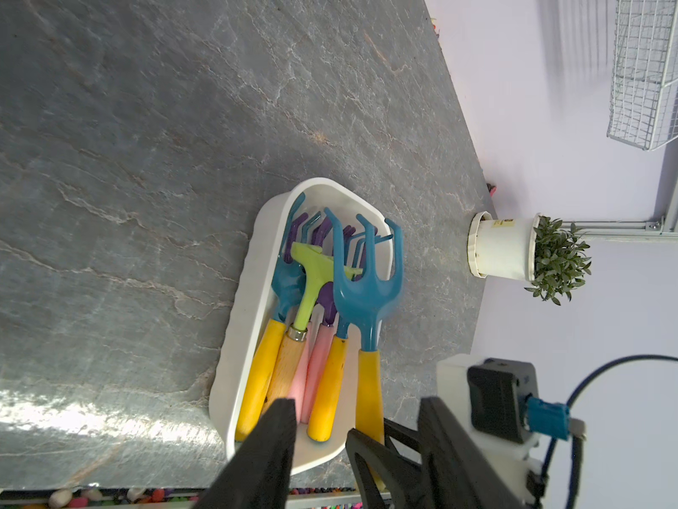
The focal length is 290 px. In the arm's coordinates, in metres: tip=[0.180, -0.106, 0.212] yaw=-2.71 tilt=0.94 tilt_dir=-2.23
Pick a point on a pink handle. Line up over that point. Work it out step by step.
Pink handle: pixel (328, 329)
Going straight down, the gripper lands at: (155, 306)
Offset right in the image ≈ 0.145 m
Offset up in the image ≈ -0.047 m
Image right, in the arm's axes = (cos(yaw), sin(yaw)) = (cos(-2.71), sin(-2.71)) = (-0.908, -0.418)
Image up, in the arm's axes = (-sin(yaw), cos(yaw)) = (0.418, -0.908)
Move = offset right × image right + offset up × image up = 0.145 × (-0.908, -0.418) + (-0.047) × (0.418, -0.908) = (-0.151, -0.018) m
Target = tip + move = (0.180, -0.106) + (-0.151, -0.018) = (0.029, -0.124) m
Distance to move = √((-0.151)² + (-0.018)²) = 0.152 m
Lined up to begin with (within 0.02 m)? 0.152 ≥ 0.02, so no
